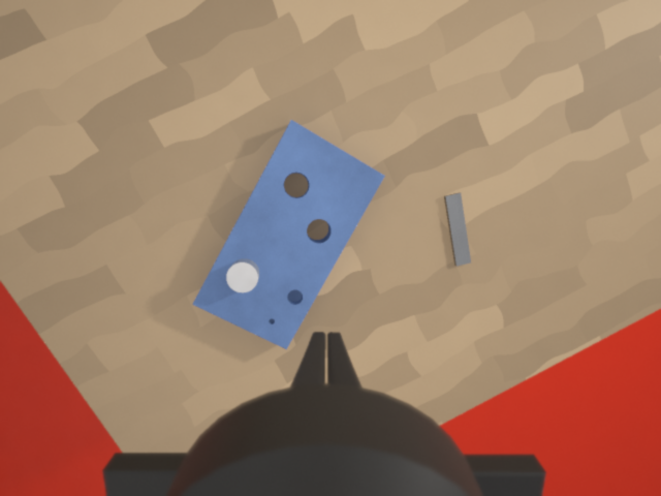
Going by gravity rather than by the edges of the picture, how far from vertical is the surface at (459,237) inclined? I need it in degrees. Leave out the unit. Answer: 90
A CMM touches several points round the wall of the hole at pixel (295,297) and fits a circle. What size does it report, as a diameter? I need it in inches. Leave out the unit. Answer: 0.5
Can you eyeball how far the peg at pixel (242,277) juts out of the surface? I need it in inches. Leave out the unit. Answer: 0.6
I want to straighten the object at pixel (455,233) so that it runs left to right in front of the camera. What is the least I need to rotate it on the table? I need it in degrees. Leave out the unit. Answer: 78
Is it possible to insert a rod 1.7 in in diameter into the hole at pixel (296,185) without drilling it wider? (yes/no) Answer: no
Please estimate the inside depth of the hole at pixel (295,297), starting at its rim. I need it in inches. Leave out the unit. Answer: 0.4
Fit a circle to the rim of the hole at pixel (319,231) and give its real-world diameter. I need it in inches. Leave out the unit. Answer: 0.8
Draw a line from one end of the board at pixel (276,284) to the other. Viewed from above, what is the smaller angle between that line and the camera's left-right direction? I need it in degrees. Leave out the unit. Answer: 61
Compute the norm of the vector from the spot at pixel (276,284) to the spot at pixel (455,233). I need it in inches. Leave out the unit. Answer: 6.5
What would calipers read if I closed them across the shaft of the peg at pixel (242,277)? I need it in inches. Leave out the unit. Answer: 0.9
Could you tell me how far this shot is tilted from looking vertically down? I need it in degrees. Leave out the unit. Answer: 11
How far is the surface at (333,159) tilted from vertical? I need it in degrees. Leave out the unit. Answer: 90
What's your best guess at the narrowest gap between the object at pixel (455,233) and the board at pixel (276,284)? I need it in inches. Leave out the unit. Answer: 2.4
